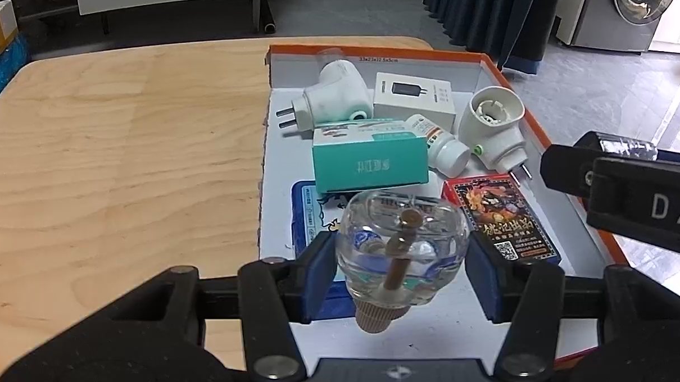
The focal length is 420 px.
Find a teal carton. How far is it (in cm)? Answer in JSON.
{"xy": [370, 159], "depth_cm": 24.8}
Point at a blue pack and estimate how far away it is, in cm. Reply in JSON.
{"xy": [306, 207], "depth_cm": 25.6}
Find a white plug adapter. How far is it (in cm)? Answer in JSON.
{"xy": [331, 100], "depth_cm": 33.6}
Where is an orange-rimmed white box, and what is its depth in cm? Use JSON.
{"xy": [381, 55], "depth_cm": 41.6}
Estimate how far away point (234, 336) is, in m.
0.213
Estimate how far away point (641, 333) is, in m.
0.062
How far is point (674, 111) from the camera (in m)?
1.480
